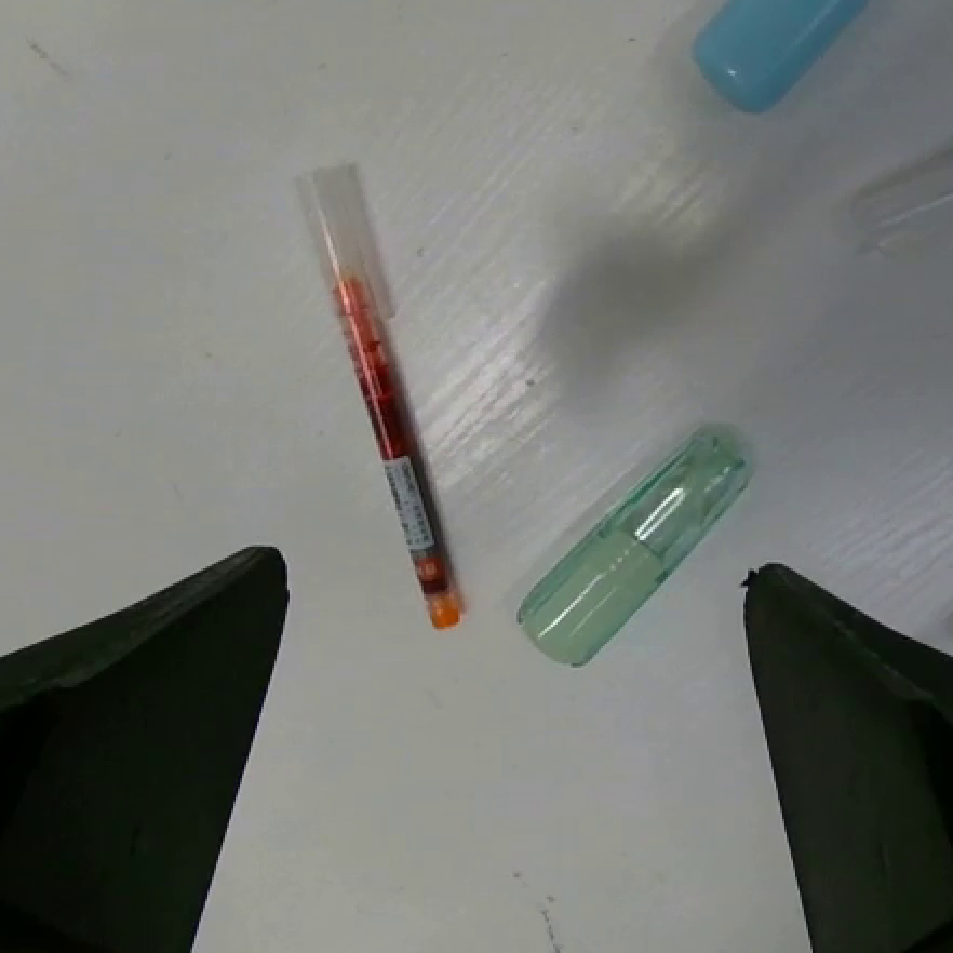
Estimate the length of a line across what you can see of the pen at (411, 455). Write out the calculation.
Real size ≈ 14.0 cm
Edge pixels: (323, 168), (460, 612)
Size in the image = √((460 − 323)² + (612 − 168)²) = 465 px
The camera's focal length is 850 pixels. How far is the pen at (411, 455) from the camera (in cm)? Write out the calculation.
Depth = focal length × real size / size in the image = 850 × 14.0 / 465 = 25.6 cm
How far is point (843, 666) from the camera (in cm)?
9.9
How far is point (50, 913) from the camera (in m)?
0.081
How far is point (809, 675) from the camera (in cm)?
11.2
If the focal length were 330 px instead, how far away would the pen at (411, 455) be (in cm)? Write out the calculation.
Depth = focal length × real size / size in the image = 330 × 14.0 / 465 = 9.9 cm
